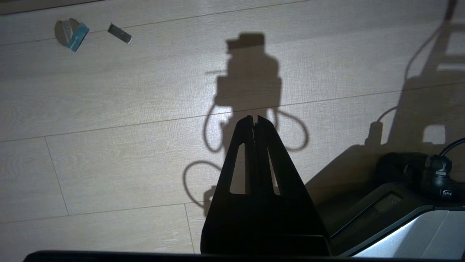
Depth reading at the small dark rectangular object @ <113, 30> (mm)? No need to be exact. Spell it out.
four hundred eighty-four millimetres

